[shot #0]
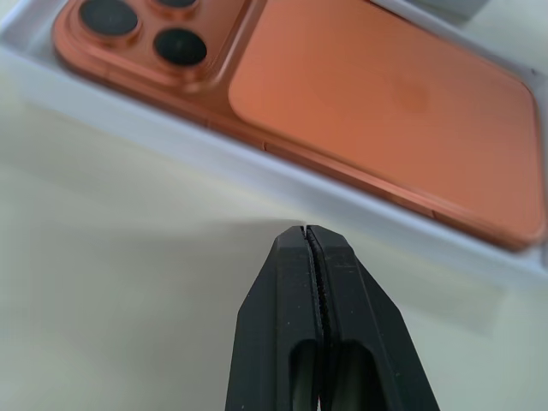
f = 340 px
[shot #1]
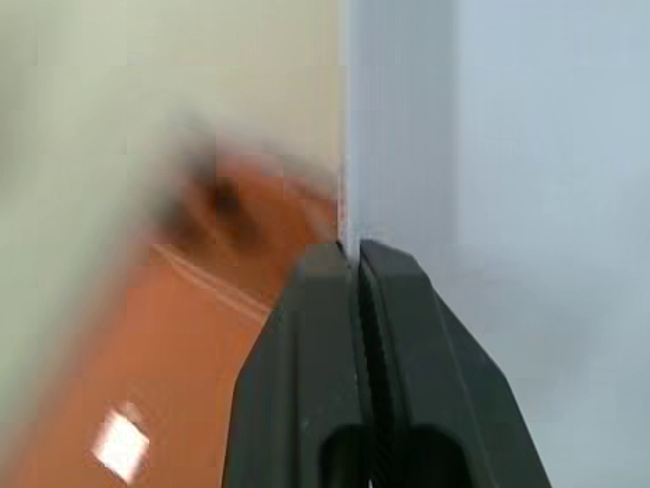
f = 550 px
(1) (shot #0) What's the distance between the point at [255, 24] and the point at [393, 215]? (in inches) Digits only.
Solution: 2.8
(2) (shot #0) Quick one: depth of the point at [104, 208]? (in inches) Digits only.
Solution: 3.7
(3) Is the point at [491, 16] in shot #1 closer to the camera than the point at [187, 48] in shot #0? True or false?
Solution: false
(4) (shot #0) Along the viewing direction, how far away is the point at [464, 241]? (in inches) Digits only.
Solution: 4.0
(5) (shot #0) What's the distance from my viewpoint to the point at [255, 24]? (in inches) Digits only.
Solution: 4.1
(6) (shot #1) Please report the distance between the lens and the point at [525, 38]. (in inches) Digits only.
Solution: 4.5
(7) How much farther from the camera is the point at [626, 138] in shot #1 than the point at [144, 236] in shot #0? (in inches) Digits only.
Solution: 0.8
